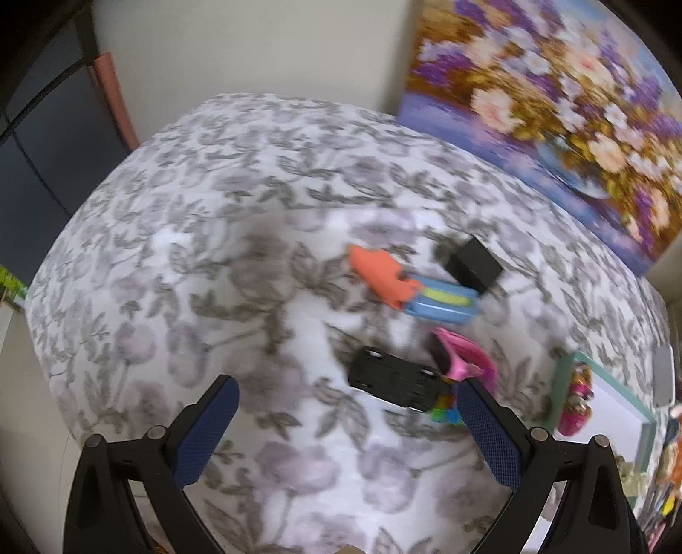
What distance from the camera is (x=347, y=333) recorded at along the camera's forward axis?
0.732ft

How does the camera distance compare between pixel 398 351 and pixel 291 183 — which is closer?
pixel 398 351

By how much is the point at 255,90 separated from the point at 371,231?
0.525 metres

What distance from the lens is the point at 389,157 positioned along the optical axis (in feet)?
1.078

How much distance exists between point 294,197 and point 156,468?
0.294 meters

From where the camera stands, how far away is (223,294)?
0.233 m

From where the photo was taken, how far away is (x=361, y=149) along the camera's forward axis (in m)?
0.335

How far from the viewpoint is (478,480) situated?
0.552 ft

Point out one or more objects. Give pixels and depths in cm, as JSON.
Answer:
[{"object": "floral table", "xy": [213, 256], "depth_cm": 25.0}]

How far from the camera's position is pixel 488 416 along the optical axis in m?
0.080

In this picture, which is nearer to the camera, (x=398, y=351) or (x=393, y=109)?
(x=398, y=351)

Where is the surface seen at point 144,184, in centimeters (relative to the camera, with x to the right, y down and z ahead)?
(-33.6, -19.3, 31.1)

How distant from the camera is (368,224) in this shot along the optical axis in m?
0.269

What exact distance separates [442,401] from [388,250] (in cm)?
15.4

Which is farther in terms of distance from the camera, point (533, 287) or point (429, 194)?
point (429, 194)

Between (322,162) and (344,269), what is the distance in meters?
0.176

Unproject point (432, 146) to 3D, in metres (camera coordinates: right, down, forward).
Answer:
(0.139, -0.244, 0.348)

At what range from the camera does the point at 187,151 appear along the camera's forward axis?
34.5 cm
